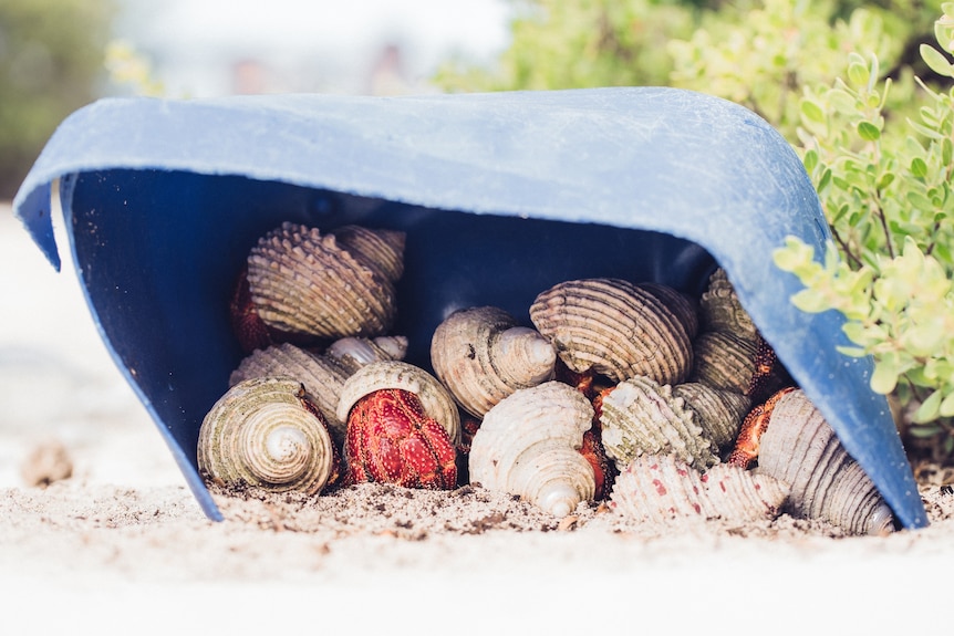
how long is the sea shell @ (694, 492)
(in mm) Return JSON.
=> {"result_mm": 61}
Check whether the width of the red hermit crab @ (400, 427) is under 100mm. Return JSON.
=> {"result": true}
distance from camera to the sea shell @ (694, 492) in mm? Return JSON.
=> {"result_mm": 523}
